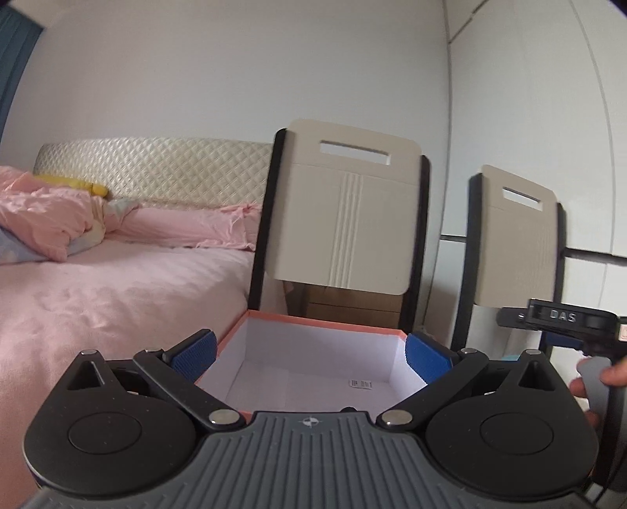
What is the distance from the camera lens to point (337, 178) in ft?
1.837

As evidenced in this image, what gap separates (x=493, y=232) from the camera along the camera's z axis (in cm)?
57.0

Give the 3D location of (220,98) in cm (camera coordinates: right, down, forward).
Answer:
(-46.6, -85.6, 130.9)

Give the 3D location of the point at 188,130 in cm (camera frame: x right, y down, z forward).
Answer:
(-62.9, -68.0, 131.4)

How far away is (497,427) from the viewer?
4.9cm

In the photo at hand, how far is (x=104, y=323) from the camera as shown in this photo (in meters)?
0.217

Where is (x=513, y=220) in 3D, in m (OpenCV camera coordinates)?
(0.483, -0.100, 0.573)

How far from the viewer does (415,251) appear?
22.27 inches

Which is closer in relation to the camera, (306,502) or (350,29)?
(306,502)

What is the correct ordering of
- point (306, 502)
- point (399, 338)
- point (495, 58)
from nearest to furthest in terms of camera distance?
point (306, 502)
point (399, 338)
point (495, 58)

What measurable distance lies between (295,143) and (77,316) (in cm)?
49.2

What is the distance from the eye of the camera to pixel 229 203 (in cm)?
126.6

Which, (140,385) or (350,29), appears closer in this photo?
(140,385)

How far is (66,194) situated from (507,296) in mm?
1290

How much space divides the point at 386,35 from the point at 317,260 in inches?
62.11

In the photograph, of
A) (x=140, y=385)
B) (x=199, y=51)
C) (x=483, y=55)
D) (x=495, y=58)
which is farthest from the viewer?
(x=199, y=51)

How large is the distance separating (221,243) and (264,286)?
439 mm

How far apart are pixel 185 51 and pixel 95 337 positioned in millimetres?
1773

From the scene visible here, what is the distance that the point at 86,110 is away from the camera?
1.263 metres

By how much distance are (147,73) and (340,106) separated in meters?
1.164

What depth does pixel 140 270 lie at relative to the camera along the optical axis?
1.465 feet

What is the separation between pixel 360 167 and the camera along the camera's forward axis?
1.845 ft

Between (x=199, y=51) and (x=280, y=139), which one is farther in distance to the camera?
(x=199, y=51)
